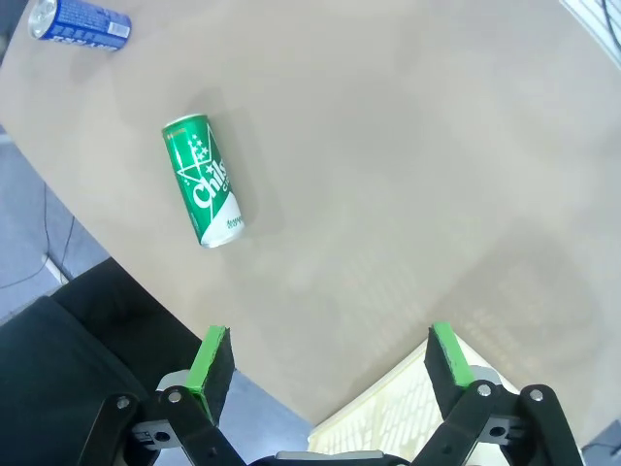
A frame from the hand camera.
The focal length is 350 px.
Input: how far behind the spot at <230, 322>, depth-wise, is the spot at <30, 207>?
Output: 1.205 m
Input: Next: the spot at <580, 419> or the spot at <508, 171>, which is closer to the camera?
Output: the spot at <508, 171>
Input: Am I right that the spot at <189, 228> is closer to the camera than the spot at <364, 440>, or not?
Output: no
